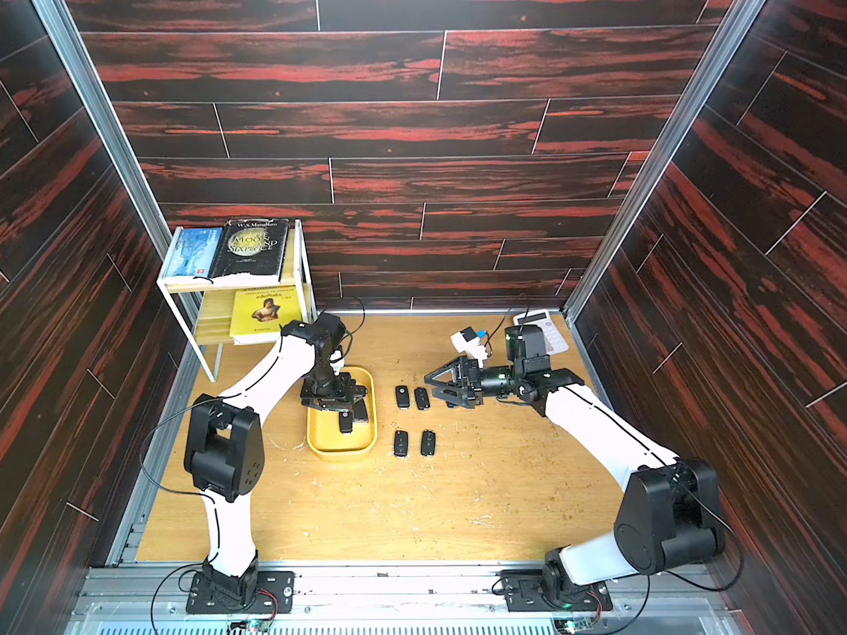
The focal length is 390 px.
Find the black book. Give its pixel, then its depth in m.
(249, 254), 0.864 m
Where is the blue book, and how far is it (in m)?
(191, 261), 0.856 m
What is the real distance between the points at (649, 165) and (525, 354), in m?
0.60
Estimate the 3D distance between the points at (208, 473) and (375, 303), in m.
0.83
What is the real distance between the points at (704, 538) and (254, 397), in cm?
57.0
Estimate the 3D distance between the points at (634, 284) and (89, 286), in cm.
123.7
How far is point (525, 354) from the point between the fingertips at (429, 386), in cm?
19.6
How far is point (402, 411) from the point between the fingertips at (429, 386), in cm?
25.5
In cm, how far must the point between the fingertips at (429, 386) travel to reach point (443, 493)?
27.4
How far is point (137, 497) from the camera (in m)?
0.92
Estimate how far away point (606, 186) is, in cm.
93.6
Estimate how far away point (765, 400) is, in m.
0.65
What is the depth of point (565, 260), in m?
1.11
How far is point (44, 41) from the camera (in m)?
0.69
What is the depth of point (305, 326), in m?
0.68
